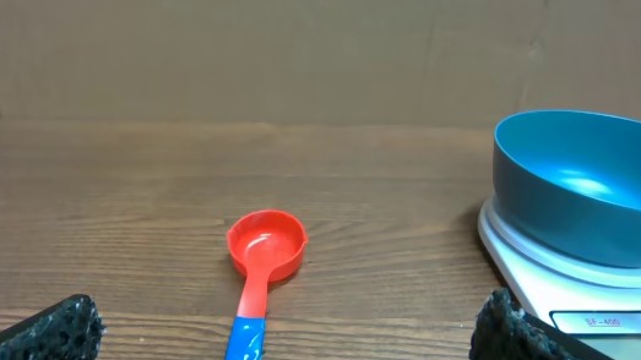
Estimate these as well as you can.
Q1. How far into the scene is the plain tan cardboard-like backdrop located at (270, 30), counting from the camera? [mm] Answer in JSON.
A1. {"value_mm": 540}

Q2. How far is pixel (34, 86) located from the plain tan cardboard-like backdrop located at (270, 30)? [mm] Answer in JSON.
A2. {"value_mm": 365}

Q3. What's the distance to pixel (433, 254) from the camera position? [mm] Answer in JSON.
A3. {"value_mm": 364}

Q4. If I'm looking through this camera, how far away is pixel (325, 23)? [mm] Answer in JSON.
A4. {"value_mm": 540}

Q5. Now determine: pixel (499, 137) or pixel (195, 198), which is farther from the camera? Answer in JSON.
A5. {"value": "pixel (195, 198)"}

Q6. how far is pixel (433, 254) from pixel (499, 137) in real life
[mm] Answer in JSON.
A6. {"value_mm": 117}

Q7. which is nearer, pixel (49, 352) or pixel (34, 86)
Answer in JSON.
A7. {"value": "pixel (49, 352)"}

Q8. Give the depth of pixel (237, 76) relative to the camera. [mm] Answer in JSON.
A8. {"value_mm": 570}

